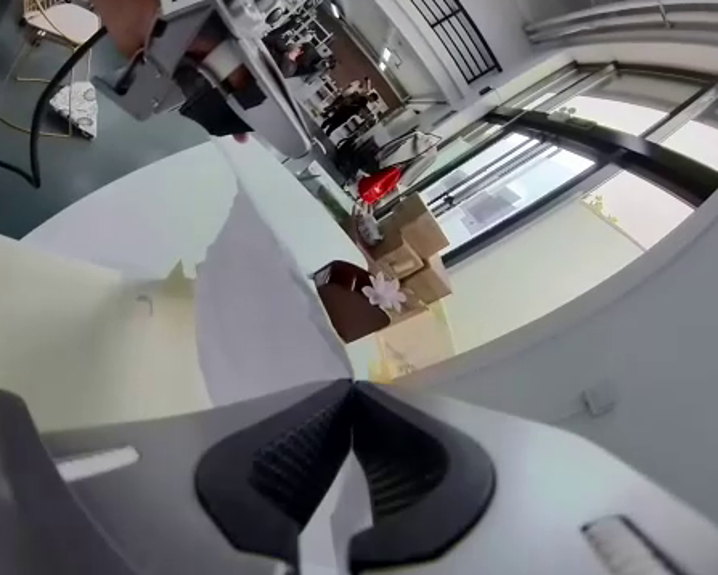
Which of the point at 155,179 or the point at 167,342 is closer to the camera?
the point at 167,342

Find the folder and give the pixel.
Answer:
[28,322]

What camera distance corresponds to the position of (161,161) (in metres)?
0.304

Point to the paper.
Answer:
[261, 309]

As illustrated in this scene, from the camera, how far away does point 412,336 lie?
160.3 centimetres

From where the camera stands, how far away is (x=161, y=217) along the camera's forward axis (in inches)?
11.09

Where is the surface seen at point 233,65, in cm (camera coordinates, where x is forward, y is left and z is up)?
(10.8, 8.3, 14.4)

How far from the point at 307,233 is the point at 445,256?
1.479m

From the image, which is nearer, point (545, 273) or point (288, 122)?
point (288, 122)

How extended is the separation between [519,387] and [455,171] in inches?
106.97

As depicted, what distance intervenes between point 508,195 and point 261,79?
2277 millimetres

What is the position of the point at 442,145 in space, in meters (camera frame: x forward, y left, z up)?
(3.431, -1.387, 2.284)

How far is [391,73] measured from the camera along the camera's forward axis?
15.312ft

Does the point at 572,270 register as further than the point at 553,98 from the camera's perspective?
No

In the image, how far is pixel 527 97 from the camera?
259.5cm

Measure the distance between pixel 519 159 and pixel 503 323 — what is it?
68.90 inches

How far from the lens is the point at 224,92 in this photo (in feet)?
0.399

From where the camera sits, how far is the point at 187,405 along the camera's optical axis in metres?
0.229

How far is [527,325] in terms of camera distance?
84.6cm
